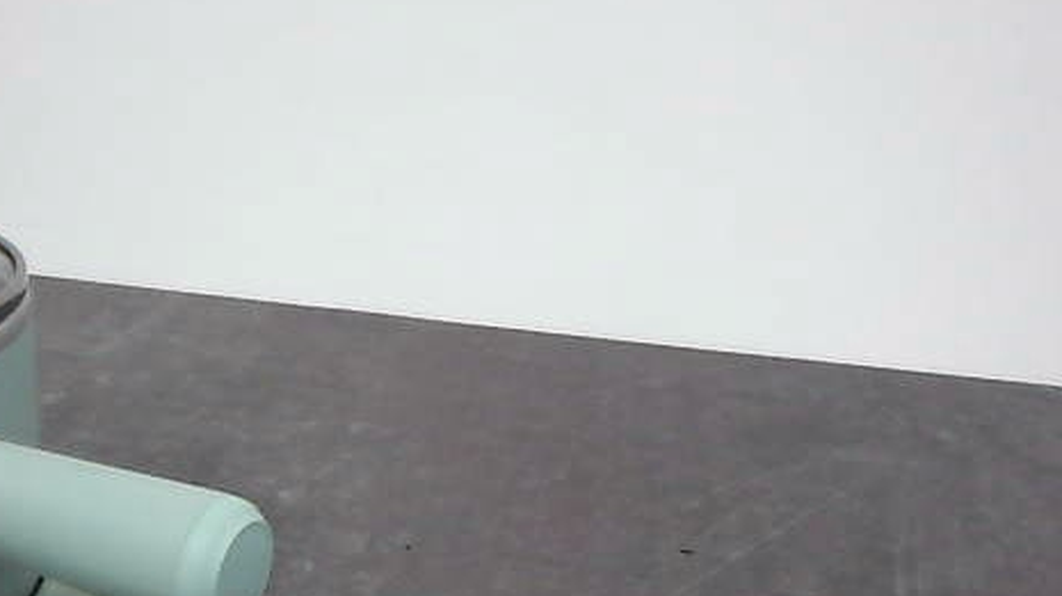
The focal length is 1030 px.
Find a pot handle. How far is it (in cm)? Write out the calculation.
Location: (177, 551)
Edge pixels: (71, 584), (106, 466)
Size in pixels = √((106 - 71)² + (584 - 466)²) = 123 px
Physical size ≈ 2.8 cm
Distance from the camera = focal length · physical size / size in pixels = 1030 · 2.8 / 123 = 23.4 cm
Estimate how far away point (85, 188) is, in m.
0.747
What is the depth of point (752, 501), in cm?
52.5
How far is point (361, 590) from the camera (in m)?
0.422
